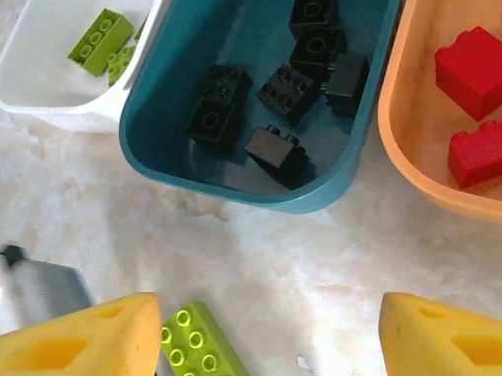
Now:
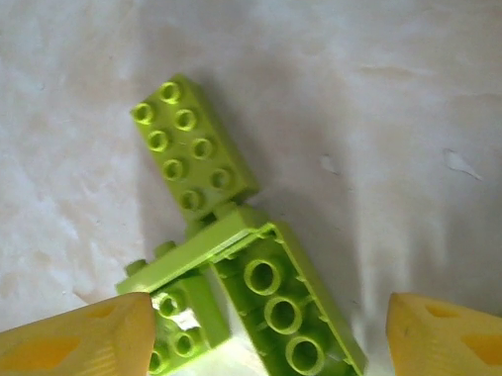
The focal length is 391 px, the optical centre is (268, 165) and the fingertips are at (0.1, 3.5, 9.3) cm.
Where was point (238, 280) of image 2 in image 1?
out of view
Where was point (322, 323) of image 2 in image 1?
out of view
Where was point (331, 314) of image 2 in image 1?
out of view
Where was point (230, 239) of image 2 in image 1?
out of view
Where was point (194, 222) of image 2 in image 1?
out of view
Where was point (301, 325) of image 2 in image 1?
out of view
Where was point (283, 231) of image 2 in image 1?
out of view
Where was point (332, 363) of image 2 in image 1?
out of view
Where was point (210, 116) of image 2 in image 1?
[213, 333]
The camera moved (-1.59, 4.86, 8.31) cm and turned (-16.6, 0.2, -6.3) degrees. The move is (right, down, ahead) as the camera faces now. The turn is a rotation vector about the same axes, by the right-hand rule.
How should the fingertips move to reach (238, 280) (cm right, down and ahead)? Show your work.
Same point in image 1: out of view, so can't triangulate
Estimated depth ~ 15.6 cm
Right of the camera = (x - centre x) * depth / focal length = (238 - 268) * 15.6 / 391 = -1.2 cm
Down from the camera = (y - centre y) * depth / focal length = (280 - 165) * 15.6 / 391 = 4.6 cm
From the fingertips = (right, down, depth) - fingertips = (-1.2, 4.6, 15.6) - (0.1, 3.5, 9.3) = (-1.3, 1.1, 6.3) cm
Is that point where the fingertips would close? no
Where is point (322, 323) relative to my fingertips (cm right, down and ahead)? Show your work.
Same point in image 1: out of view, so can't triangulate
Estimated depth ~ 14.4 cm
Right of the camera = (x - centre x) * depth / focal length = (322 - 268) * 14.4 / 391 = 2.0 cm
Down from the camera = (y - centre y) * depth / focal length = (323 - 165) * 14.4 / 391 = 5.8 cm
From the fingertips = (right, down, depth) - fingertips = (2.0, 5.8, 14.4) - (0.1, 3.5, 9.3) = (1.9, 2.3, 5.1) cm
Is that point where the fingertips would close? no
